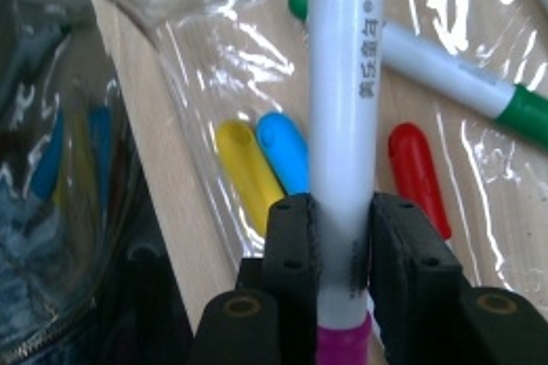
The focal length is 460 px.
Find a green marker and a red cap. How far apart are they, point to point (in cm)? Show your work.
Green marker: pixel (544, 120), depth ≈ 16.6 cm
Red cap: pixel (418, 187), depth ≈ 17.5 cm
Offset across the image ≈ 5.0 cm
Depth offset = 17.5 - 16.6 = 0.9 cm
Straight-line distance = √(offset across the image² + depth offset²) = √(5.0² + 0.9²) = 5.1 cm
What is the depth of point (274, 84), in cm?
18.6
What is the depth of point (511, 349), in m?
0.062
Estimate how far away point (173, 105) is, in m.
0.190
